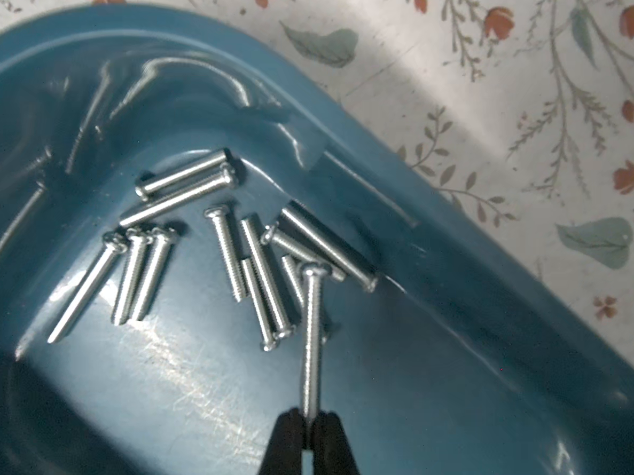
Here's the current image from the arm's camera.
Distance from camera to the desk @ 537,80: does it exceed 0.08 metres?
Yes
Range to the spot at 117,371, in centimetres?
It's 13 centimetres away.
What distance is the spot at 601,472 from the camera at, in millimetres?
The spot at 601,472 sits about 146 millimetres away.
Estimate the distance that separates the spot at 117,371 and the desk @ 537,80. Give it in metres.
Roughly 0.19 metres.
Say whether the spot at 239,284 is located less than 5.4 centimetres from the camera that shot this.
No
